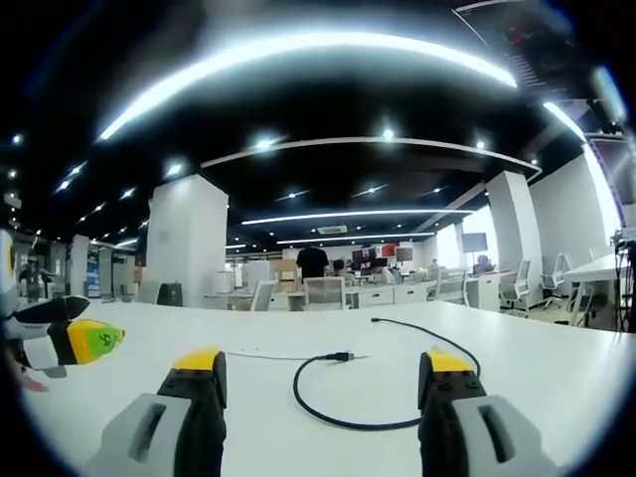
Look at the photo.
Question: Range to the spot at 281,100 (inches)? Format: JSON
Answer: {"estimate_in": 80.8}

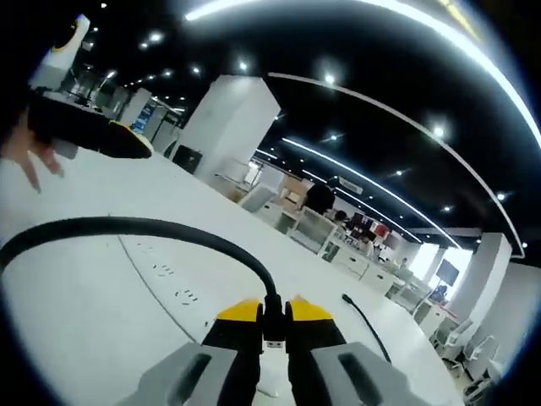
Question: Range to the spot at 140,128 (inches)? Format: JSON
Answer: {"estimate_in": 197.6}

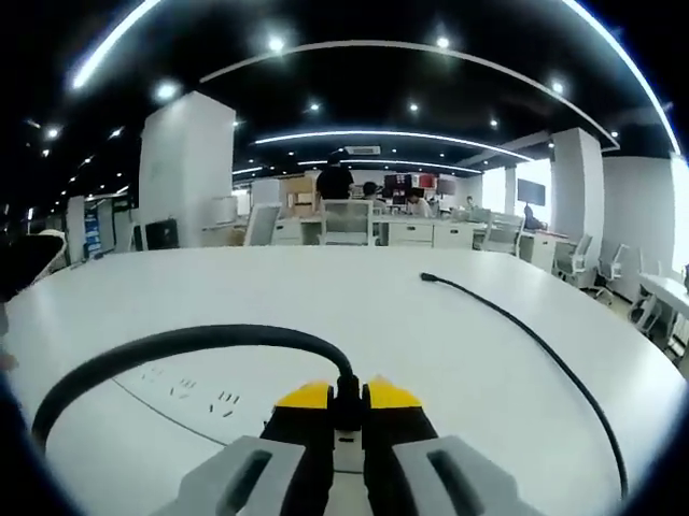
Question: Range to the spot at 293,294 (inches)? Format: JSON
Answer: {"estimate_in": 13.1}

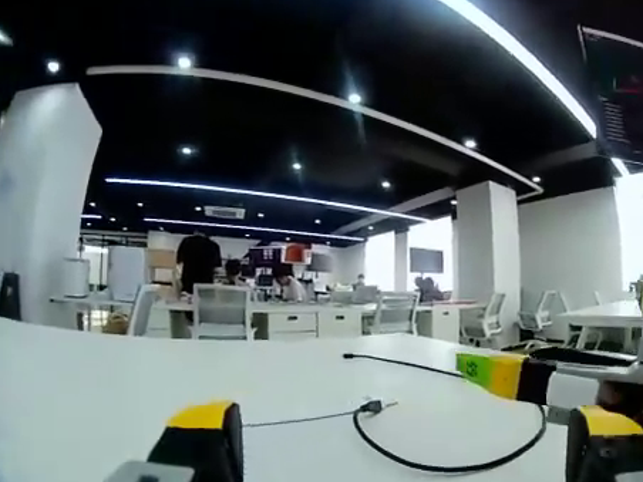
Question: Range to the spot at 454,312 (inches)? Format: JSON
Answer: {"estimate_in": 114.4}

